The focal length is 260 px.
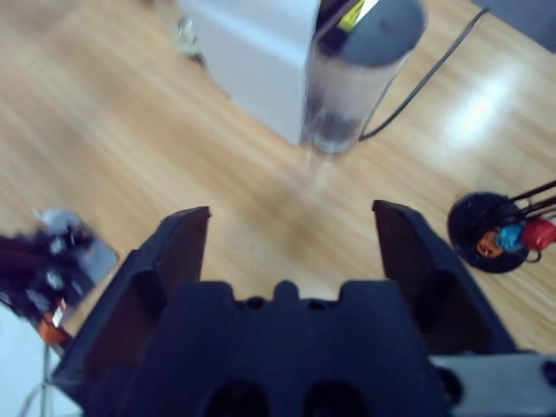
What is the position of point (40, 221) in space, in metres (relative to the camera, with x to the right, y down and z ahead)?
(-0.341, 0.001, 0.353)

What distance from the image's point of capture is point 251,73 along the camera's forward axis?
0.30m

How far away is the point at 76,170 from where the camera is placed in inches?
14.61

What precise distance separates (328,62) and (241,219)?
0.21 meters

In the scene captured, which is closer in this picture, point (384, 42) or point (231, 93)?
point (384, 42)

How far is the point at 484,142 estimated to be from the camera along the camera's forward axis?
37.8 cm

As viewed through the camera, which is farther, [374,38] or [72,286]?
[72,286]

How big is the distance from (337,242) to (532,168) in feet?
1.02

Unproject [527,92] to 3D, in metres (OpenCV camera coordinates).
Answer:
(0.387, -0.206, 0.398)

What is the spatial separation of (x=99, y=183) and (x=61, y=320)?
7.26 inches

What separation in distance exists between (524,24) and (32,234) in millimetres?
2243

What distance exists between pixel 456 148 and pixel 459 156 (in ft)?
0.05

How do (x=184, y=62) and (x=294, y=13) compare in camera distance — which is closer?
(x=294, y=13)

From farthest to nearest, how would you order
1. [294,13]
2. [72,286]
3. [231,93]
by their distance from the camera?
[231,93], [72,286], [294,13]

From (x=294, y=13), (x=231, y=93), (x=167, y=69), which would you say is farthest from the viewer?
(x=167, y=69)

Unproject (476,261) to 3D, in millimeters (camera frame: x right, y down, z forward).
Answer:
(247, 51, 331)

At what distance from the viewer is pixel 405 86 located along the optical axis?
0.40m

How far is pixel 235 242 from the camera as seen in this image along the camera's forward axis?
0.35 metres

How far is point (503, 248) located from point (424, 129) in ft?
0.65

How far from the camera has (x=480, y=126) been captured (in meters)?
0.38

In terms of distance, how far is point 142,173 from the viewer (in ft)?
1.21

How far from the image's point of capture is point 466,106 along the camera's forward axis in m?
0.39

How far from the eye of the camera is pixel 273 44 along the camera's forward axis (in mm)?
240
